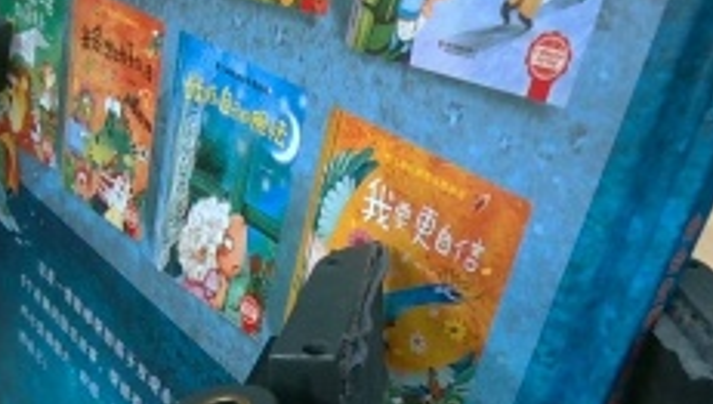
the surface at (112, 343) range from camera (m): 0.181
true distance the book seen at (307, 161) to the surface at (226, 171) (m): 0.027
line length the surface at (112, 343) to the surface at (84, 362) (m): 0.019
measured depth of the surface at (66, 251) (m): 0.193
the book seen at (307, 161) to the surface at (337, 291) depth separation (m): 0.023
